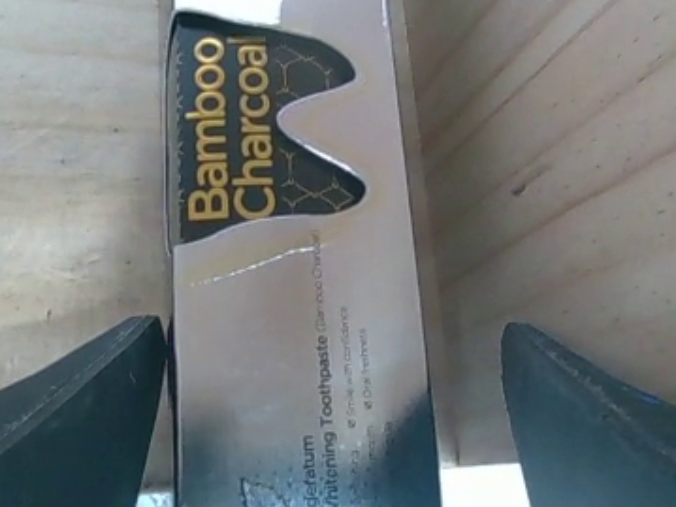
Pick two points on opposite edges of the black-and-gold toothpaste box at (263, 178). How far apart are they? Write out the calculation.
Real size: about 4.4 cm
Opposite edges: (168, 181), (406, 174)
Size in pixels = sqrt((406 - 168)^2 + (181 - 174)^2) = 238 px
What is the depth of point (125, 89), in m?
0.18
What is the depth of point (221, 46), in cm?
13.9
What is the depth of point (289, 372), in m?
0.12
